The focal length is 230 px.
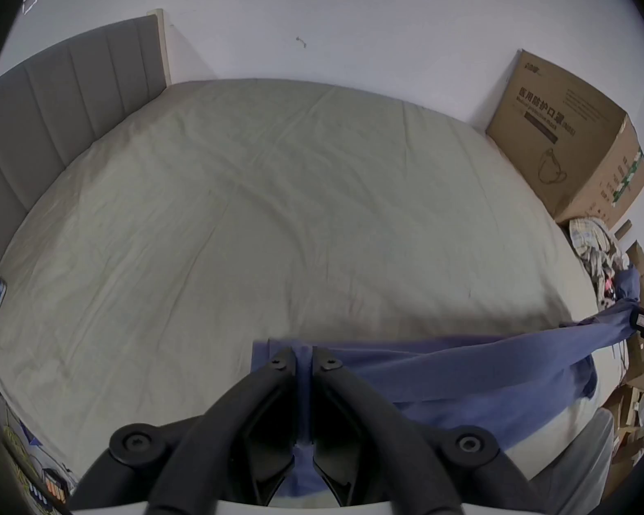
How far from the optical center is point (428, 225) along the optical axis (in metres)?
0.35

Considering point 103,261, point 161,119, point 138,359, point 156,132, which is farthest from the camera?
point 161,119

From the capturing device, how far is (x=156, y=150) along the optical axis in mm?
371

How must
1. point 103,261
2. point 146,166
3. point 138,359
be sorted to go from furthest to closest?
point 146,166 > point 103,261 > point 138,359

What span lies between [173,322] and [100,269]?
0.15 m

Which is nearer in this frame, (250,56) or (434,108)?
(250,56)

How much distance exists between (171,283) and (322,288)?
0.578ft

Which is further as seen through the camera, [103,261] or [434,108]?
[434,108]

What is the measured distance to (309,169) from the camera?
383mm

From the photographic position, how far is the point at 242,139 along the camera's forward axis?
41.6 centimetres

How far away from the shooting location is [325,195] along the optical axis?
34.9 centimetres

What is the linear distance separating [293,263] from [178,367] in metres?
0.17

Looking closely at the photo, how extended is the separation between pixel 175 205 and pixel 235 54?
825 mm

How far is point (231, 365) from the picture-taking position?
197 mm

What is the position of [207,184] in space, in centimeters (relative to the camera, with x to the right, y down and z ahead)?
(-18.2, -11.7, 32.8)

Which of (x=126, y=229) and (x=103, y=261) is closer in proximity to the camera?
(x=103, y=261)

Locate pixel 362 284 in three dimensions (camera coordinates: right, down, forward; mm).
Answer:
(49, 32, 273)

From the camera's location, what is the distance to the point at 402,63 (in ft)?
2.22

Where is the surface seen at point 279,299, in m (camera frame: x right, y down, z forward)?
(-0.045, 0.046, 0.245)

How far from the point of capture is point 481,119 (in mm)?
823

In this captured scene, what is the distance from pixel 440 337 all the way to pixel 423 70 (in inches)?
39.43

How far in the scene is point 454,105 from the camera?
2.606 ft

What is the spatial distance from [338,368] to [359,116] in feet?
2.18
